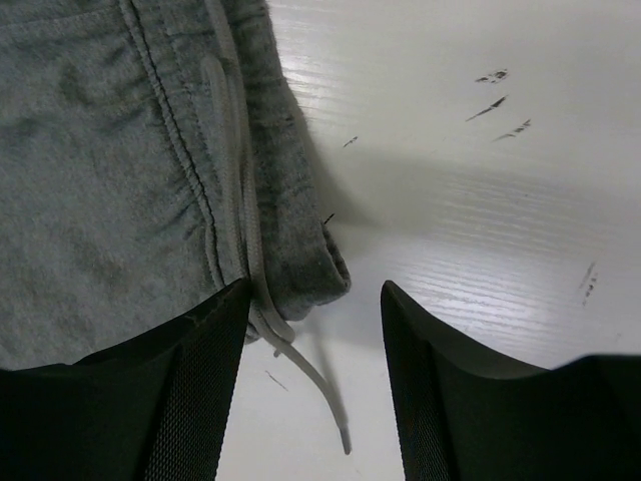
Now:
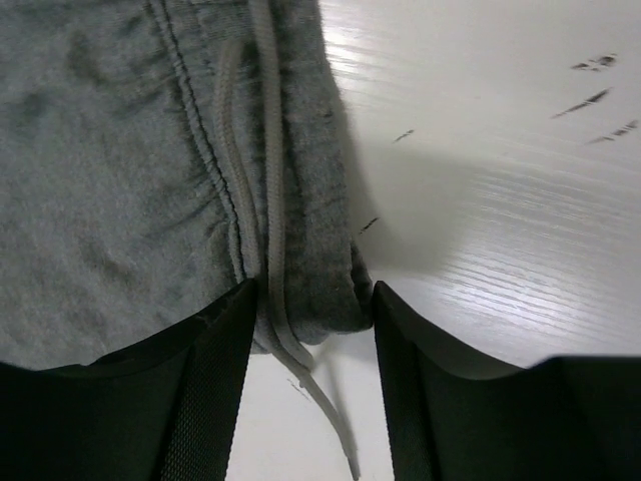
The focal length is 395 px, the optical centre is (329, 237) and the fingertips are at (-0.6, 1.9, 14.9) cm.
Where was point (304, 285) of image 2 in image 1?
[284, 268]
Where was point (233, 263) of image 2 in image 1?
[209, 259]
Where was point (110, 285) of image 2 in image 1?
[95, 286]
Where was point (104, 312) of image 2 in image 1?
[91, 316]
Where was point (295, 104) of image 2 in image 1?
[260, 112]
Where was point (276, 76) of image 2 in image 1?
[242, 91]
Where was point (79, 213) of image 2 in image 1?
[74, 222]
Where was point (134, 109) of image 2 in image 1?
[119, 126]
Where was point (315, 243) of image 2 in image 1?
[288, 227]
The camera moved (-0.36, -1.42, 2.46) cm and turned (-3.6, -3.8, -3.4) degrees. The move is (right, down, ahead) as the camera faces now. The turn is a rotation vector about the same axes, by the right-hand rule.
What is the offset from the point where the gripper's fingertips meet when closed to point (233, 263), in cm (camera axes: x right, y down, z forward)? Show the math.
In image 1: (209, 259)
Lens distortion: small
With the camera's turn undone = (209, 259) rotated by (3.6, 3.8, 3.4) degrees = (237, 228)
Disparity in y = 228 - 263 = -35 px
Pixels from centre = 228 - 237 = -9 px
Depth = (focal length * move down - pixels from centre * move ahead) / disparity = (395 * (-1.42) - (-9) * 2.46) / (-35) = (-560.9 - (-22.14)) / (-35) = -538.76 / (-35) = 15.4 cm
Right of the camera = (x - centre x) * depth / focal length = (233 - 329) * 15.4 / 395 = -3.7 cm
Down from the camera = (y - centre y) * depth / focal length = (263 - 237) * 15.4 / 395 = 1.0 cm
Offset = (right, down, depth) - fingertips = (-3.7, 1.0, 15.4) - (-0.6, 1.9, 14.9) = (-3.1, -0.9, 0.5) cm
Would closing now pinch that exact spot? maybe
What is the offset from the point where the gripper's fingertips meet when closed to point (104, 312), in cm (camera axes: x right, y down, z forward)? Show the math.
In image 1: (91, 316)
Lens distortion: small
With the camera's turn undone = (91, 316) rotated by (3.6, 3.8, 3.4) degrees = (124, 275)
Disparity in y = 275 - 312 = -37 px
Pixels from centre = 275 - 237 = 38 px
Depth = (focal length * move down - pixels from centre * move ahead) / disparity = (395 * (-1.42) - 38 * 2.46) / (-37) = (-560.9 - 93.48) / (-37) = -654.38 / (-37) = 17.7 cm
Right of the camera = (x - centre x) * depth / focal length = (104 - 329) * 17.7 / 395 = -10.1 cm
Down from the camera = (y - centre y) * depth / focal length = (312 - 237) * 17.7 / 395 = 3.4 cm
Offset = (right, down, depth) - fingertips = (-10.1, 3.4, 17.7) - (-0.6, 1.9, 14.9) = (-9.5, 1.5, 2.8) cm
Would closing now pinch that exact spot? no
